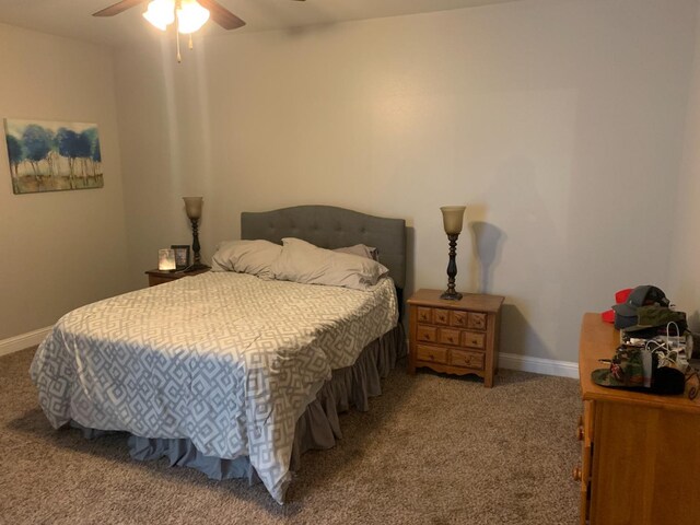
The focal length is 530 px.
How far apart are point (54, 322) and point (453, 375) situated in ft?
10.8

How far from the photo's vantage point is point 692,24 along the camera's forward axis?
9.86 feet

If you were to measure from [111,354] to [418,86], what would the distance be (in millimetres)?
2612

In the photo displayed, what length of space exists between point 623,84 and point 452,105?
1049mm

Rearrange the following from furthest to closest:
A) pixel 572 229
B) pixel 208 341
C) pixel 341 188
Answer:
pixel 341 188 → pixel 572 229 → pixel 208 341

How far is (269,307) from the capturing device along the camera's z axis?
305 cm

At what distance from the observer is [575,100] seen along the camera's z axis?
10.9ft

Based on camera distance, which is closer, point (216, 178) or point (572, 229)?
point (572, 229)

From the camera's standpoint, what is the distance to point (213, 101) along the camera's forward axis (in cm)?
442

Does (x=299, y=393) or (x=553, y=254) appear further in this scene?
(x=553, y=254)

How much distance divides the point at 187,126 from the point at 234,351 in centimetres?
285

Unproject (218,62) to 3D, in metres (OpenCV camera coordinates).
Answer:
(-1.08, -1.64, 4.34)

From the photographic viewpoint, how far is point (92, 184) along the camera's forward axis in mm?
4617

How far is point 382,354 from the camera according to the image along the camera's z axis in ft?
11.7

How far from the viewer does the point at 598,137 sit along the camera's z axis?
330 centimetres

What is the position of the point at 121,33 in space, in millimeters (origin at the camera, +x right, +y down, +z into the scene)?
(-1810, -1819, 4207)

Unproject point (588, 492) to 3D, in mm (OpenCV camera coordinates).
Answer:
(861, 829, 1909)

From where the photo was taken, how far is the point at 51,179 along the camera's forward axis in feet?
14.0

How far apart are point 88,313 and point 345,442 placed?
1530 millimetres

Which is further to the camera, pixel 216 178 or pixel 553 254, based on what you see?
pixel 216 178

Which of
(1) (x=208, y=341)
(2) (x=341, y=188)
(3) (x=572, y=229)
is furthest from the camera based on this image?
(2) (x=341, y=188)

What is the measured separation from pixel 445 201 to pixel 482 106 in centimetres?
68

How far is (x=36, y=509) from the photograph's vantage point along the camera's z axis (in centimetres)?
227
